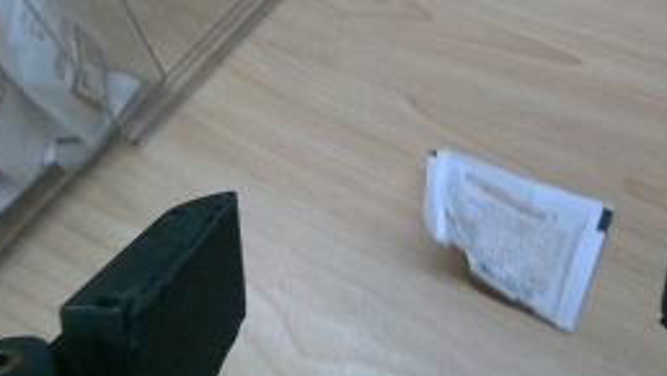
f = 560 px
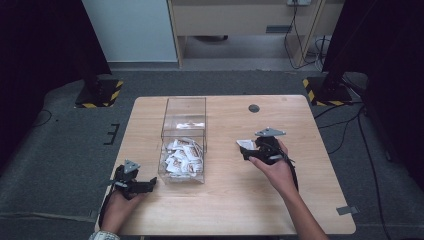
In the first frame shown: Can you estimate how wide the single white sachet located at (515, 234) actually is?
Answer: approx. 59 mm
